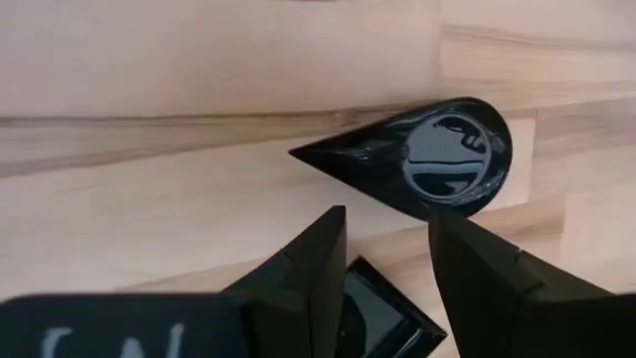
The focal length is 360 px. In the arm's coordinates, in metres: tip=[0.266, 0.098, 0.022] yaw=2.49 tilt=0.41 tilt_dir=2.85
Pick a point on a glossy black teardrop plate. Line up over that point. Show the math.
Glossy black teardrop plate: pixel (427, 159)
Going straight down, the gripper lands at: (350, 194)
Gap right in the picture: about 0.025 m
Gap up in the picture: about 0.015 m
Picture right, in the arm's axes = (cos(yaw), sin(yaw)) = (cos(2.49), sin(2.49)) = (-0.795, 0.606)
Picture up, in the arm's axes = (-sin(yaw), cos(yaw)) = (-0.606, -0.795)
Move = gap right * picture right + gap up * picture up = 0.025 * (-0.795, 0.606) + 0.015 * (-0.606, -0.795) = (-0.029, 0.003) m
Goal = tip + move = (0.266, 0.098) + (-0.029, 0.003) = (0.237, 0.101) m
Distance to move = sqrt((-0.029)^2 + 0.003^2) = 0.029 m
Lined up already (within 0.02 m)? 0.029 >= 0.02, so no
